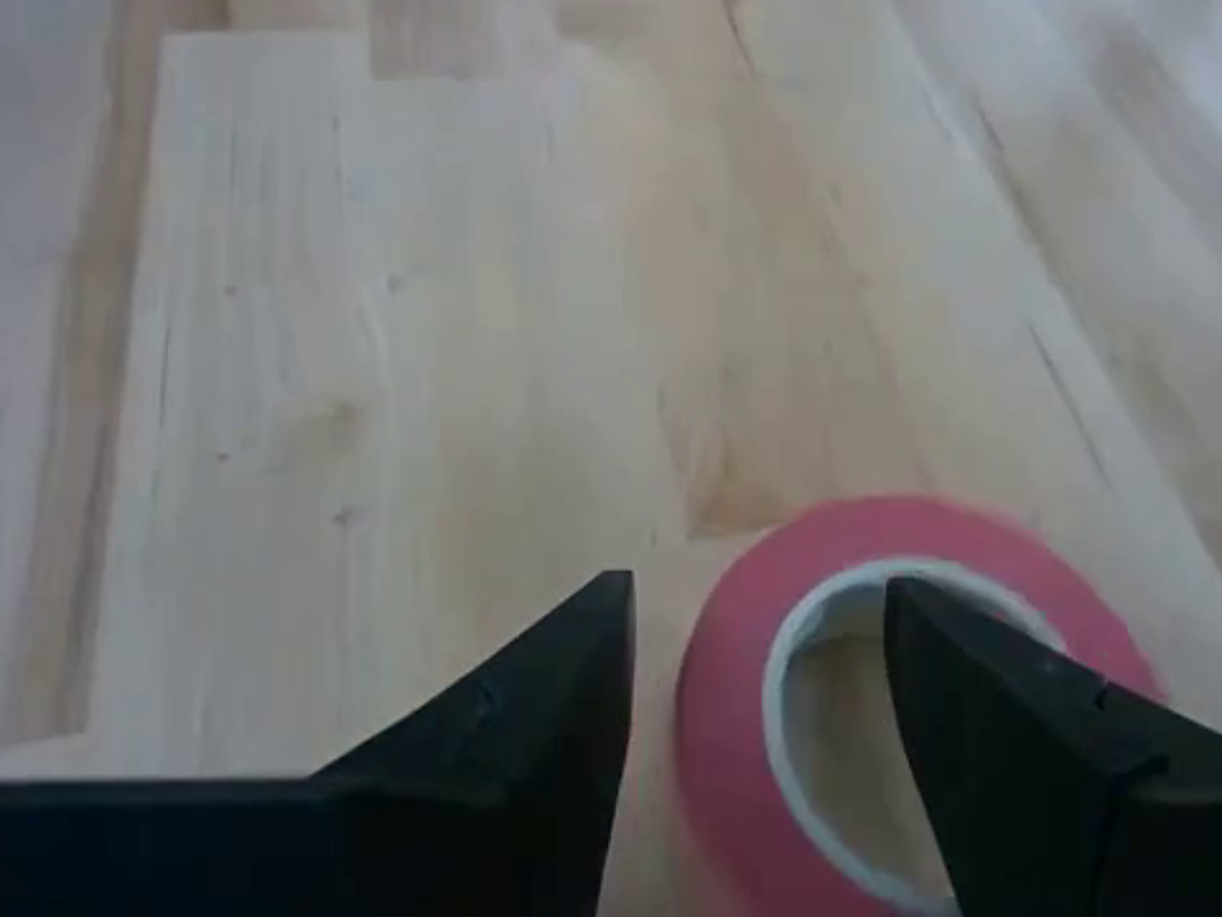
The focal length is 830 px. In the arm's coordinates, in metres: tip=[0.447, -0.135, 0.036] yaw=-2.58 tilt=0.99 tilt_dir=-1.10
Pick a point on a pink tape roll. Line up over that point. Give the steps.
Pink tape roll: at (859, 543)
Where the gripper would land: (763, 611)
Offset right in the image ≈ 0.014 m
Offset up in the image ≈ 0.009 m
Image right, in the arm's axes = (cos(yaw), sin(yaw)) = (cos(-2.58), sin(-2.58)) = (-0.846, -0.533)
Image up, in the arm's axes = (-sin(yaw), cos(yaw)) = (0.533, -0.846)
Move = offset right · image right + offset up · image up = 0.014 · (-0.846, -0.533) + 0.009 · (0.533, -0.846) = (-0.007, -0.015) m
New position = tip + move = (0.447, -0.135) + (-0.007, -0.015) = (0.440, -0.150) m
Distance to move = √((-0.007)² + (-0.015)²) = 0.017 m
Lined up to begin with (within 0.02 m)? 0.017 < 0.02, so yes
